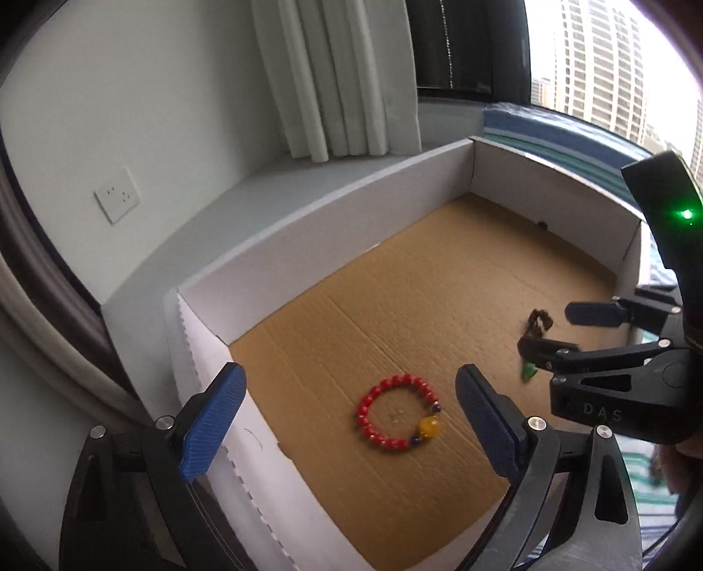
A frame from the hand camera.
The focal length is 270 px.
Question: I'd like to know the distance between the white cardboard box at (317, 237) and point (512, 304). Answer in cm. Return JSON.
Answer: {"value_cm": 22.5}

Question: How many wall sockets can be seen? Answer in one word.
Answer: One

Question: How far does the camera sit from point (367, 497)? Answer in cm. Return JSON.
Answer: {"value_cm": 16.3}

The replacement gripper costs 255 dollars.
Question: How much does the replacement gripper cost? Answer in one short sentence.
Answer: The replacement gripper costs 255 dollars.

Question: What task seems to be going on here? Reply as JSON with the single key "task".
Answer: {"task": "using grippers to handle small items in an open box"}

Question: What's the depth of point (470, 455) in this frame? Answer in cm. Return JSON.
Answer: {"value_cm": 16.9}

Question: What's the depth to point (512, 304)? Answer in cm. Return JSON.
Answer: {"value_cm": 25.4}

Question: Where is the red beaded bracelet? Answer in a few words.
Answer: inside the open cardboard box

